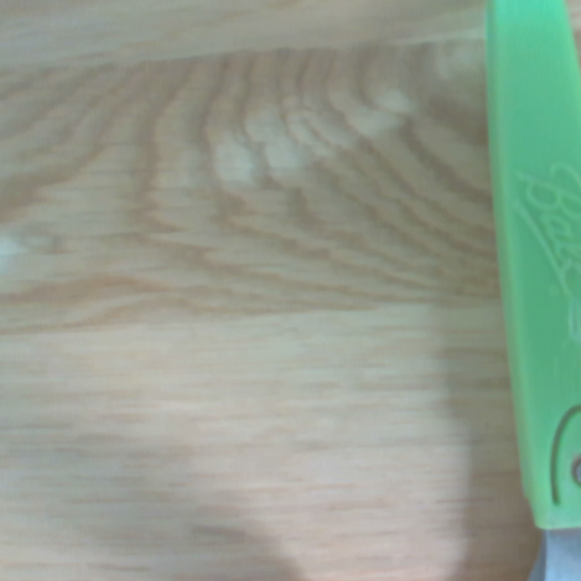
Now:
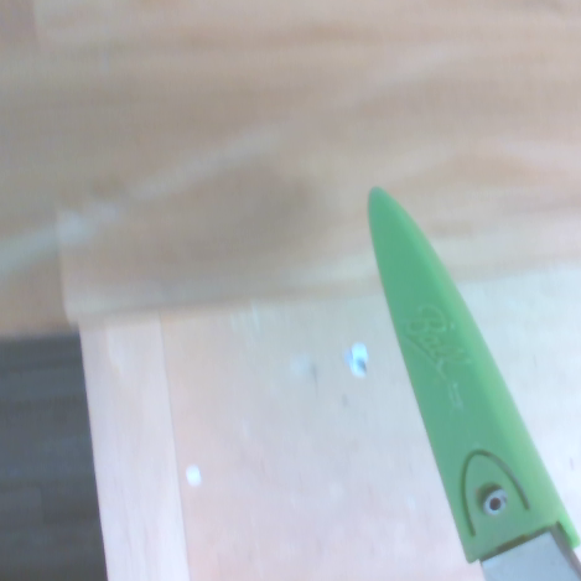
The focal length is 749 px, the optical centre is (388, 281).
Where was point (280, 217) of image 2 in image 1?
out of view
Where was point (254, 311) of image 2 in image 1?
out of view
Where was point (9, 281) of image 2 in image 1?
out of view
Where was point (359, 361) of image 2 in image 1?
out of view
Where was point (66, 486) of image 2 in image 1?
out of view
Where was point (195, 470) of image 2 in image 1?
out of view
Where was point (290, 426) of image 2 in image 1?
out of view
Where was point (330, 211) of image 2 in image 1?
out of view
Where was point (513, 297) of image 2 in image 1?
out of view
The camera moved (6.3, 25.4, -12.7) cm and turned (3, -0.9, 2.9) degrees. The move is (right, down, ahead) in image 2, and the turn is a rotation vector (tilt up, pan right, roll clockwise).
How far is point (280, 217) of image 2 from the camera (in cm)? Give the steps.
In image 1: out of view, so can't triangulate
Estimated depth ≈ 26.2 cm
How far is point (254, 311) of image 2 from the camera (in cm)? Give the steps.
In image 1: out of view, so can't triangulate
Estimated depth ≈ 46.3 cm
